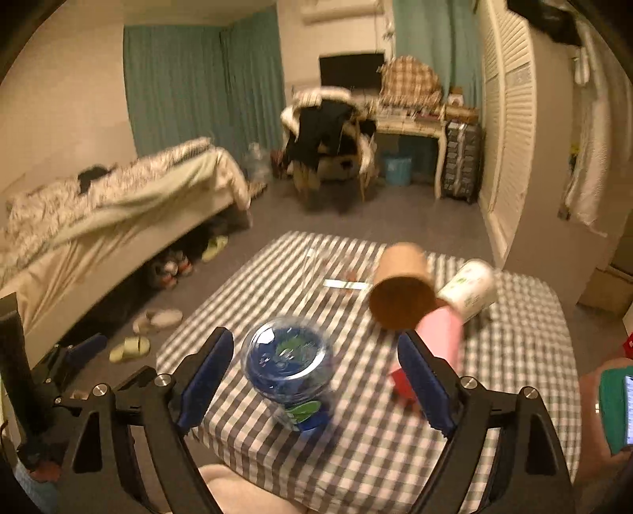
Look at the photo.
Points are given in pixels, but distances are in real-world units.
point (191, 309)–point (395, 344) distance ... 1.06 m
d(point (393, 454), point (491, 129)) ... 2.23 m
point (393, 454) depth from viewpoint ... 0.17 m
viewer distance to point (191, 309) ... 1.06 m
